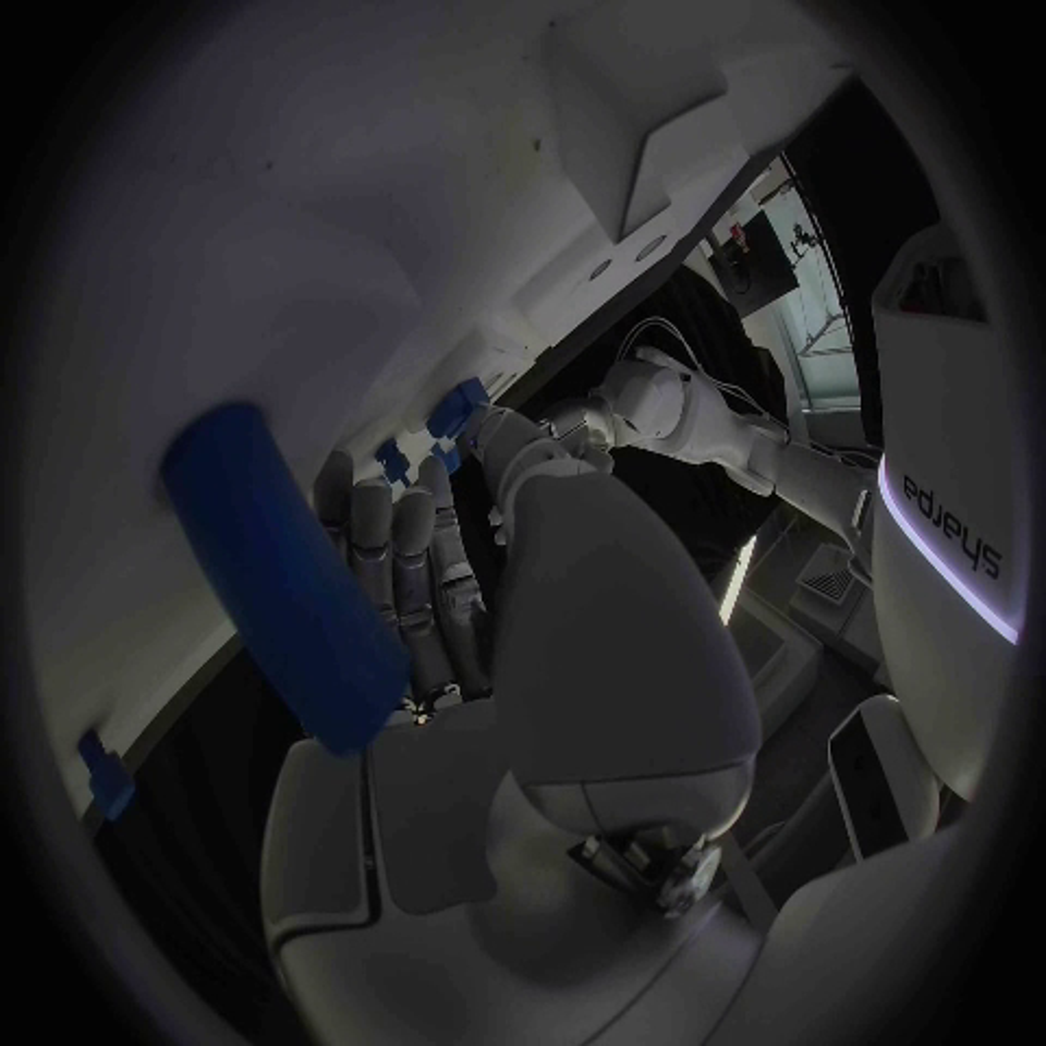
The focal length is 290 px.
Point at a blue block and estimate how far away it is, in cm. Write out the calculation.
Pixel: (456, 408)
Endpoints: (434, 436), (481, 382)
Size in pixels = √((481 − 434)² + (436 − 382)²) = 72 px
Real size ≈ 3.0 cm
Distance from the camera = focal length × real size ÷ size in pixels = 290 × 3.0 ÷ 72 = 12.1 cm
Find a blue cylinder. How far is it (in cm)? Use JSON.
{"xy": [299, 611], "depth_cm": 3.0}
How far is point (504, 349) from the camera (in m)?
0.132
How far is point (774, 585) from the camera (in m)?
2.089
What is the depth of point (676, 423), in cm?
36.7
